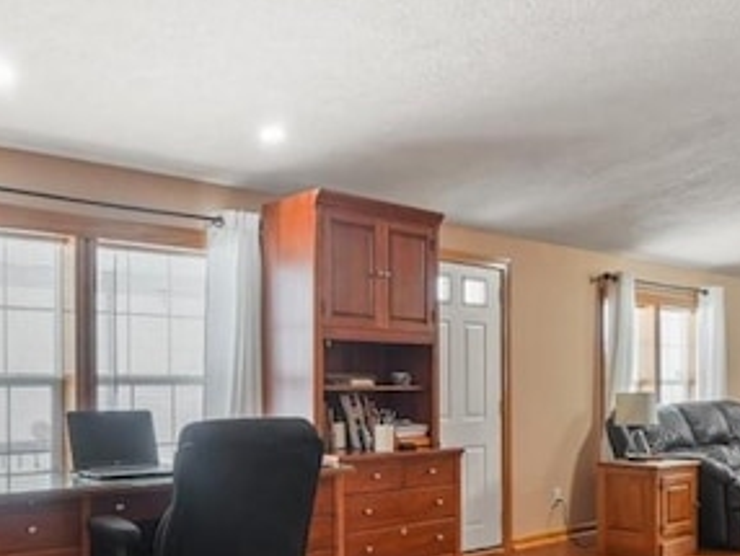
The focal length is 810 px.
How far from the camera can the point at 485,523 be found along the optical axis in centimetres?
572

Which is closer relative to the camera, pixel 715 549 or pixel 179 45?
pixel 179 45

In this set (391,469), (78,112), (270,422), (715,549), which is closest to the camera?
(270,422)

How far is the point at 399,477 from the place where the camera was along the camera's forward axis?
13.6 feet

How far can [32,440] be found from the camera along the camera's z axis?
11.7 feet

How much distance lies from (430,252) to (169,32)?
2127 mm

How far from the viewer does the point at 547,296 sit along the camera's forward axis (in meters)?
6.42

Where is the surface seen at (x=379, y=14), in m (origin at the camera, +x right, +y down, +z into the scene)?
(0.01, -0.89, 3.00)

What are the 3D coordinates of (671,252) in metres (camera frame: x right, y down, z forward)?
(2.45, -0.16, 7.13)

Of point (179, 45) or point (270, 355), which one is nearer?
point (179, 45)

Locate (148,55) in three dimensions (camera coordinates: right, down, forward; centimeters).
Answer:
(-83, -81, 308)

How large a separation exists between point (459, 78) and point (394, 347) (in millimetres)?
1826

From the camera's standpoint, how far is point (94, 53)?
9.89ft

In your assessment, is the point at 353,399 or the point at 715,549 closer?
the point at 353,399

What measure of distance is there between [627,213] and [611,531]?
88.2 inches

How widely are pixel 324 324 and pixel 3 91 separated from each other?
1792 mm

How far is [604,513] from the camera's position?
593 cm

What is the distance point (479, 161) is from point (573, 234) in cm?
187

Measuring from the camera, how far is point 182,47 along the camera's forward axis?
3.06 meters

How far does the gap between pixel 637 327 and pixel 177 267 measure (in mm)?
4541

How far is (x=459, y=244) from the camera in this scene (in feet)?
19.0

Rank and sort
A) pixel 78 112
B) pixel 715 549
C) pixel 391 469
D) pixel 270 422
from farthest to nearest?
1. pixel 715 549
2. pixel 391 469
3. pixel 78 112
4. pixel 270 422

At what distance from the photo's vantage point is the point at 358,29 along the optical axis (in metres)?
3.09
